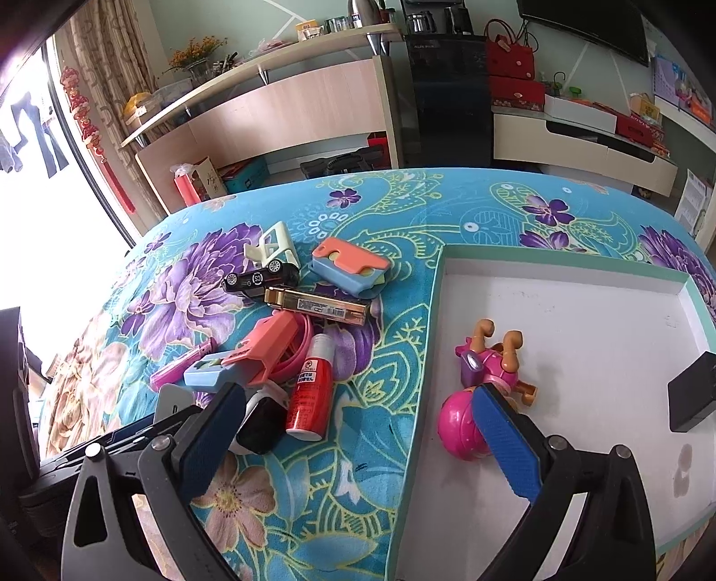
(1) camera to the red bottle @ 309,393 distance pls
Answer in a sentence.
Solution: The red bottle @ 309,393 appears at a camera distance of 162 mm.
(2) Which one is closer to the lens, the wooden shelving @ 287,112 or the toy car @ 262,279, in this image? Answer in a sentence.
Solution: Measured from the camera, the closer of the wooden shelving @ 287,112 and the toy car @ 262,279 is the toy car.
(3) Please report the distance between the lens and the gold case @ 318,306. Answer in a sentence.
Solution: The estimated depth of the gold case @ 318,306 from the camera is 204 mm.
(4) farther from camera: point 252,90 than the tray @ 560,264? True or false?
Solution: true
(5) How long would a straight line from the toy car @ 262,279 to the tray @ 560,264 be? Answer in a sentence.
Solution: The 3D distance between the toy car @ 262,279 and the tray @ 560,264 comes to 256 mm.
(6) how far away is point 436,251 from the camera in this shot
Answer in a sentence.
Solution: The distance from the camera to point 436,251 is 244 mm.
